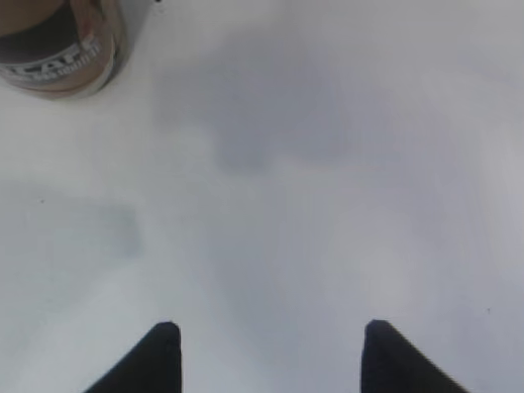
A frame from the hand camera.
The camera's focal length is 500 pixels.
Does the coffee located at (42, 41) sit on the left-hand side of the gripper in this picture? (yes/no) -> Yes.
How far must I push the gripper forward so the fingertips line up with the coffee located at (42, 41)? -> Approximately 5.8 cm.
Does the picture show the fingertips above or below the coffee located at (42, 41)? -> Below.
